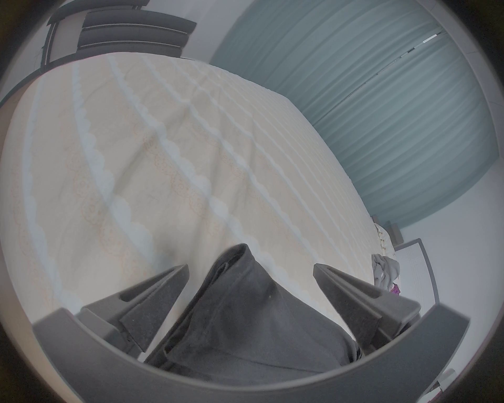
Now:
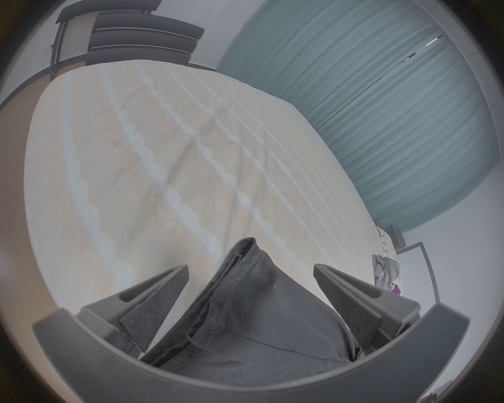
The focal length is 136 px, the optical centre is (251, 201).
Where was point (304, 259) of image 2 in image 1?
[297, 275]
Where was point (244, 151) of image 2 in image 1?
[224, 145]
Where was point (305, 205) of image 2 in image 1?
[300, 208]
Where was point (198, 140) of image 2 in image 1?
[164, 134]
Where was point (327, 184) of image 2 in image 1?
[324, 181]
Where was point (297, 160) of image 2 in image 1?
[290, 155]
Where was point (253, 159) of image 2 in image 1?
[235, 155]
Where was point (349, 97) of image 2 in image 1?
[346, 91]
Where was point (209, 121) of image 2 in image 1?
[182, 112]
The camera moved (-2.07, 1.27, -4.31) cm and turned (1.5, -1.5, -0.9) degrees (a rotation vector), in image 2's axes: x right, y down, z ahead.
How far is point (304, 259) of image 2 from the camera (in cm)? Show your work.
In image 1: (297, 275)
Lens distortion: too large to triangulate
Depth ≈ 20.7 cm
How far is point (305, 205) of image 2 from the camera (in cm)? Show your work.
In image 1: (300, 208)
Lens distortion: small
Corrected for the turn = (300, 208) rotated by (-1.5, 1.5, 0.9) degrees = (304, 212)
Shift in y = 212 − 205 = 7 px, too small to triangulate
Depth ≈ 28.5 cm
